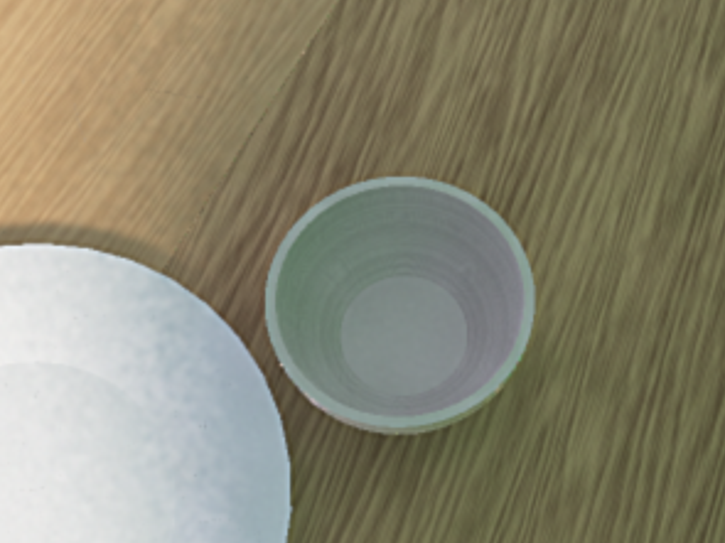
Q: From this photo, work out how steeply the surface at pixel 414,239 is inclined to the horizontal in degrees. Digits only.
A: 52
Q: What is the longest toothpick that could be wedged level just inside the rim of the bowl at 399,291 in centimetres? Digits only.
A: 10
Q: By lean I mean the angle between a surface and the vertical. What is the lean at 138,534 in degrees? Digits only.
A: 90
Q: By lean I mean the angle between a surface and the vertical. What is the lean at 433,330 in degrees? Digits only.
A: 90
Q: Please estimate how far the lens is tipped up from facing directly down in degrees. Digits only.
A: 24
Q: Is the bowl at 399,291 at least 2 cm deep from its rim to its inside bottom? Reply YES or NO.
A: YES
